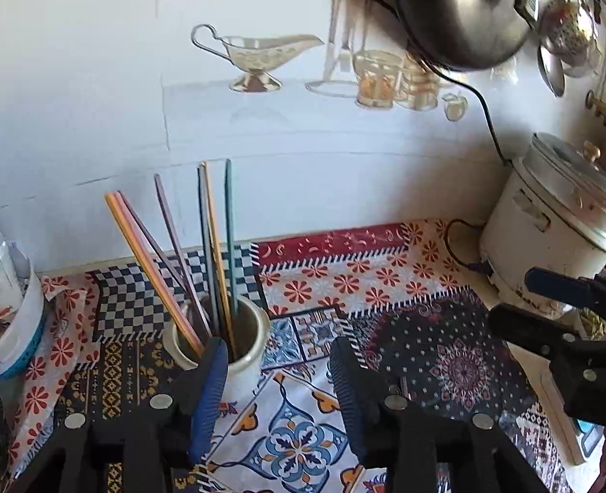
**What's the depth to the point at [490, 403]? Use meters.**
Approx. 0.301 meters.

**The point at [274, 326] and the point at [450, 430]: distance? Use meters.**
Approx. 0.319 meters.

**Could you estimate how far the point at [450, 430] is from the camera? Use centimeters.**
Approx. 6.0 centimeters.

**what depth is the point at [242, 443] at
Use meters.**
Approx. 0.252 meters.

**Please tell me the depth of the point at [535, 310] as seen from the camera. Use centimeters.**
Approx. 38.5 centimeters.

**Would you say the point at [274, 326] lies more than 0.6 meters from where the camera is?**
No.

